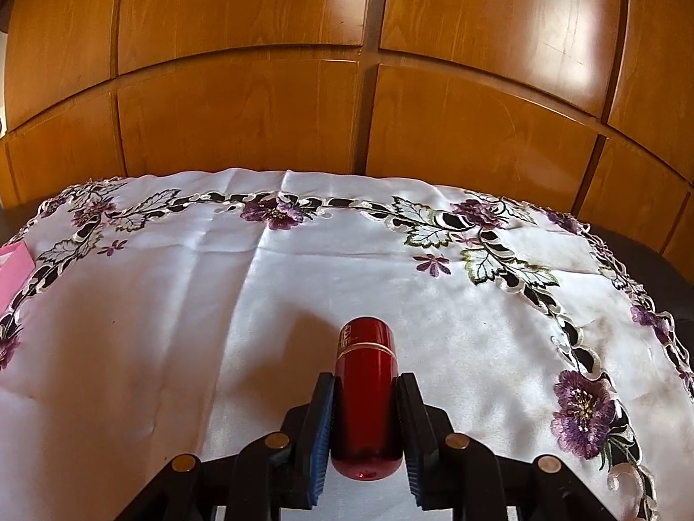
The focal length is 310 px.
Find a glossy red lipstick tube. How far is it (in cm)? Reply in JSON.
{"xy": [365, 437], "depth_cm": 9.3}
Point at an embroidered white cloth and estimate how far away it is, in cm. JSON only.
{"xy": [183, 308], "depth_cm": 16.2}
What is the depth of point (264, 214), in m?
0.25
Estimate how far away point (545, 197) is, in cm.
43.3
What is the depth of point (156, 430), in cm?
10.5
